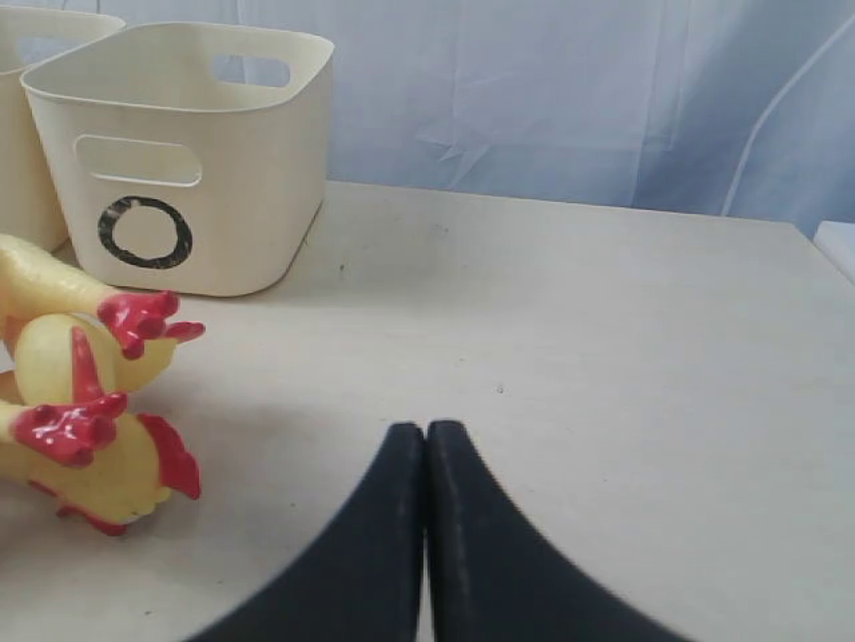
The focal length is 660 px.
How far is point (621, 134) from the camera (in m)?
0.755
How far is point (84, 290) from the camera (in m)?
0.299
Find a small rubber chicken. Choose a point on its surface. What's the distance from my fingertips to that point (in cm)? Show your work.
Where the fingertips would meet: pixel (422, 468), depth: about 12.0 cm
Small rubber chicken: pixel (108, 462), depth: about 29.4 cm
Ahead = object depth - fingertip depth = 29.4 - 12.0 = 17.4 cm
Right of the fingertips: about -14.0 cm
Down from the fingertips: about 4.3 cm
Total distance = sqrt(ahead^2 + right^2 + down^2) = sqrt(17.4^2 + (-14.0)^2 + 4.3^2) = 22.7 cm
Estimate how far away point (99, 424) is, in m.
0.242
